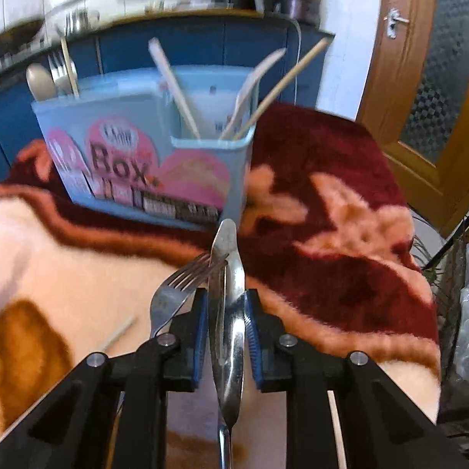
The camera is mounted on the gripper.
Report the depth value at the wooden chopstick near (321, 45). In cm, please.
9.9 cm, roughly.
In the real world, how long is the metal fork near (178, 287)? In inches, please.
2.0 in end to end.
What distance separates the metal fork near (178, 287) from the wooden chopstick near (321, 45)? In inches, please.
It's about 6.6 in.
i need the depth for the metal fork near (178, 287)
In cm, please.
12.4 cm.
